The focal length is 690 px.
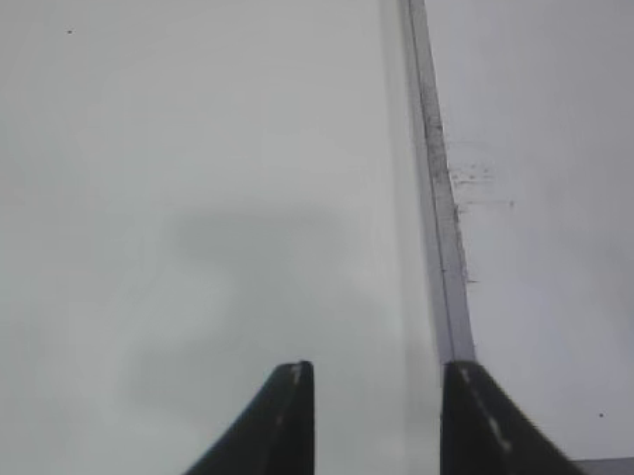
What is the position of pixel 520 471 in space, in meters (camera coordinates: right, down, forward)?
(0.024, 0.028, 0.081)

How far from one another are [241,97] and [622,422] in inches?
12.64

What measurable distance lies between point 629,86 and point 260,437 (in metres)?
0.420

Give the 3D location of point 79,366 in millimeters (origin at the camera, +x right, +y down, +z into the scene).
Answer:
(-124, 68, 376)

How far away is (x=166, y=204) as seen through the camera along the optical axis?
438mm

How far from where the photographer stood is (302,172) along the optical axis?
1.442 ft

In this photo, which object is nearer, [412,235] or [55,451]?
[55,451]

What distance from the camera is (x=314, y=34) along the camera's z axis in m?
0.523

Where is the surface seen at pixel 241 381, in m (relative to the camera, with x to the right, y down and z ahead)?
(-0.038, 0.073, 0.357)

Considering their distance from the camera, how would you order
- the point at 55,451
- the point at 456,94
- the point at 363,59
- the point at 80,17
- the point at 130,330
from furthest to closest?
the point at 80,17, the point at 363,59, the point at 456,94, the point at 130,330, the point at 55,451

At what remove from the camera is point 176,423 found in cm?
34.9

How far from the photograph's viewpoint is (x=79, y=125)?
49.4 centimetres

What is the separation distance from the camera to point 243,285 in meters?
0.393

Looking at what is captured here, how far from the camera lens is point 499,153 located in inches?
16.38

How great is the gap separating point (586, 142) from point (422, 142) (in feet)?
0.328

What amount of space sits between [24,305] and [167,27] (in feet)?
0.834

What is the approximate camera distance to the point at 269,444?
0.089m

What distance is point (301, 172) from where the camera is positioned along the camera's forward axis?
1.443ft

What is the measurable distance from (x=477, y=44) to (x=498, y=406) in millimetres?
423

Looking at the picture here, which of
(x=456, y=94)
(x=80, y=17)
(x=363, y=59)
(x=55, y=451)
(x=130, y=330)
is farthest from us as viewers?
(x=80, y=17)

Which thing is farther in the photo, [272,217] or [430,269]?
[272,217]

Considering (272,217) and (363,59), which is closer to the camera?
(272,217)

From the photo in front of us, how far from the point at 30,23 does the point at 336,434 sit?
0.435 meters
